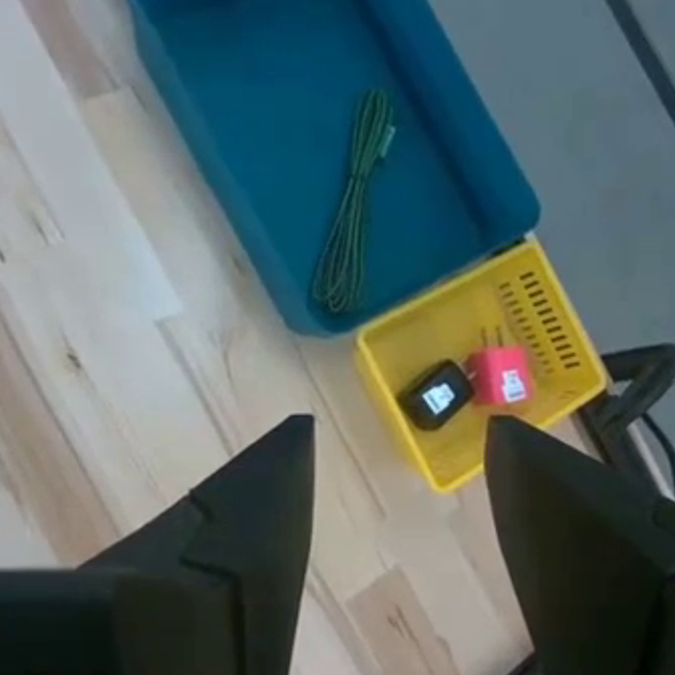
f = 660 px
[request] How far away from the fingertips is the wide blue tray @ (297, 99)?
[reply] 408mm.
[request] Robot, is the yellow tray @ (436, 335) under 600mm from your finger tips? Yes or no?
[reply] Yes.
